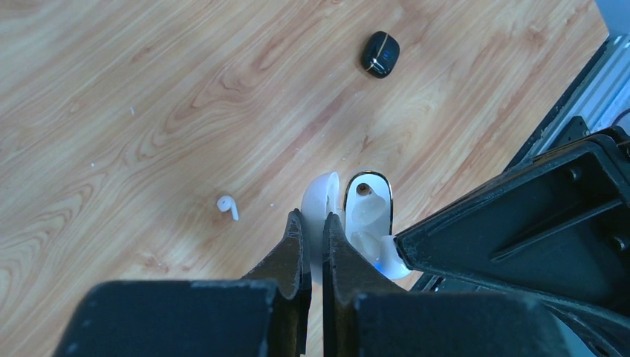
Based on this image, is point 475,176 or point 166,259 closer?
point 166,259

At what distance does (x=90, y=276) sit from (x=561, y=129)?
720mm

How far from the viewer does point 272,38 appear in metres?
0.36

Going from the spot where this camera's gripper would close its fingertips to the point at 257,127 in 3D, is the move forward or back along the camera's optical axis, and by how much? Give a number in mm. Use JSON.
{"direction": "forward", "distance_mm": 218}

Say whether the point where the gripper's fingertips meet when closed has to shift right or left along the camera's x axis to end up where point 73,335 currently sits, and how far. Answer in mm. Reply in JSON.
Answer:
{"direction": "left", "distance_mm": 23}

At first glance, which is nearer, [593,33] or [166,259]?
[166,259]

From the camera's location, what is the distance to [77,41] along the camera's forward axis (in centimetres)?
29.9

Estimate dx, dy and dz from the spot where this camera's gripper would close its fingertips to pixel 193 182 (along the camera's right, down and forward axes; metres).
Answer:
(-0.136, -0.016, 0.198)

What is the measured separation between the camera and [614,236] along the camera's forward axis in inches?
4.70

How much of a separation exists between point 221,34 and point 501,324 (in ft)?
1.24

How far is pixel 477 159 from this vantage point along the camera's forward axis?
1.615ft

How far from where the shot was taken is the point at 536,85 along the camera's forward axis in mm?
529

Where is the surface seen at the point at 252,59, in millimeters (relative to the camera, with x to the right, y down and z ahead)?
(-76, -137, 359)

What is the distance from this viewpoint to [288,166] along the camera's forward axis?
38.4cm

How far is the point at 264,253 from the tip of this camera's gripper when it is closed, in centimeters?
25.1

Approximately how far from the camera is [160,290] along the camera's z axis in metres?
0.03

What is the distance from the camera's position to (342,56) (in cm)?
39.9

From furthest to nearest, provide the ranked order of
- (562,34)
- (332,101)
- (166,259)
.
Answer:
(562,34), (332,101), (166,259)

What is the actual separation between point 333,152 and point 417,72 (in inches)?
6.60

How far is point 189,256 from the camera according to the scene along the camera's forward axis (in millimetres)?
351

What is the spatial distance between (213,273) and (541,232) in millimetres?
328

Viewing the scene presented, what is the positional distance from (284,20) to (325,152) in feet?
0.53

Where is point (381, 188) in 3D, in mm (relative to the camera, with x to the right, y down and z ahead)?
(28, 3, 149)

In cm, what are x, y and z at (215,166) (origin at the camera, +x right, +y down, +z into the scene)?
(-11.6, -1.7, 35.4)

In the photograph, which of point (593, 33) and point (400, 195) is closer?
point (400, 195)

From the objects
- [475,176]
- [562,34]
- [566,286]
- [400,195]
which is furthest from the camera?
[562,34]

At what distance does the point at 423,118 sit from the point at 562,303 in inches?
14.22
